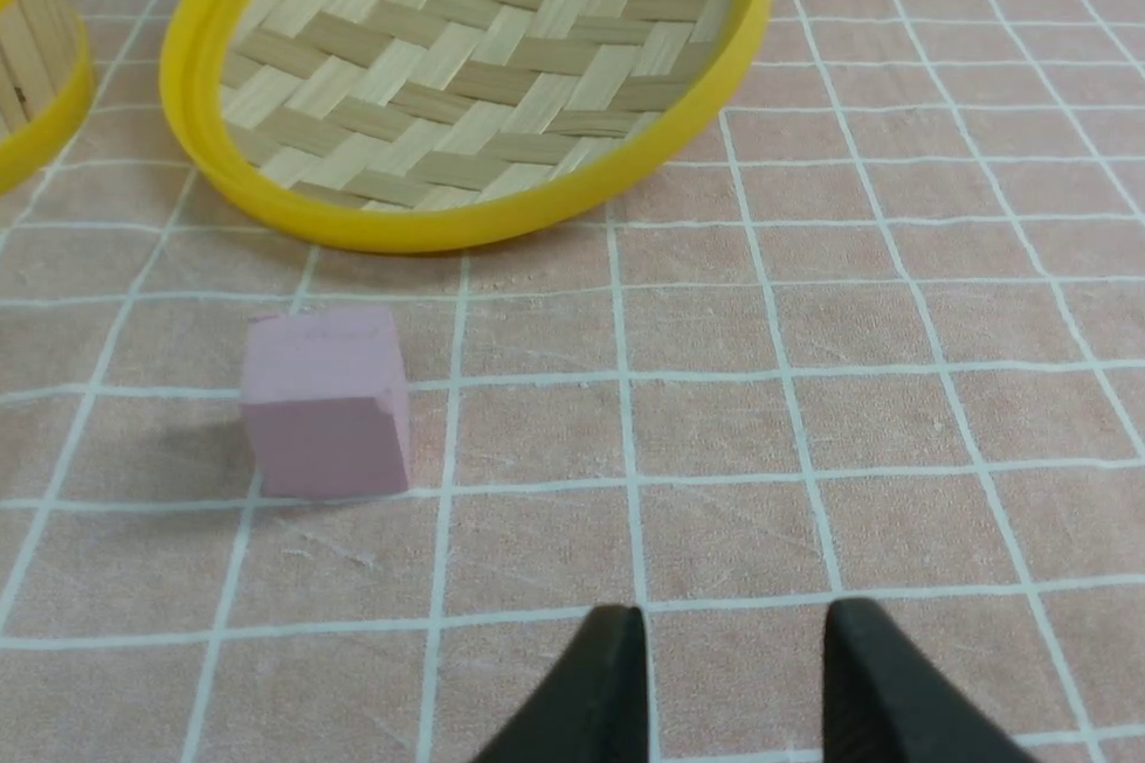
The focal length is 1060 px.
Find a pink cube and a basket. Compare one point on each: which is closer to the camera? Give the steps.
Pink cube: pixel (322, 366), depth ≈ 25.4 cm
Basket: pixel (415, 109), depth ≈ 38.4 cm
Depths: 25.4 < 38.4
Answer: pink cube
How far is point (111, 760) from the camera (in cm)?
21.8
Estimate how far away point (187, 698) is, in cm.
22.9
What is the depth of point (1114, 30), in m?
0.481
